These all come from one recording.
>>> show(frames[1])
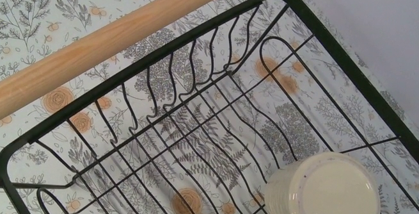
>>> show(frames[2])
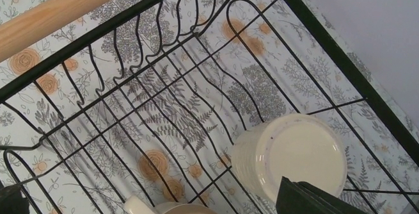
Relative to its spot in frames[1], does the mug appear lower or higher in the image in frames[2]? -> higher
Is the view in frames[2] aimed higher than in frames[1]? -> no
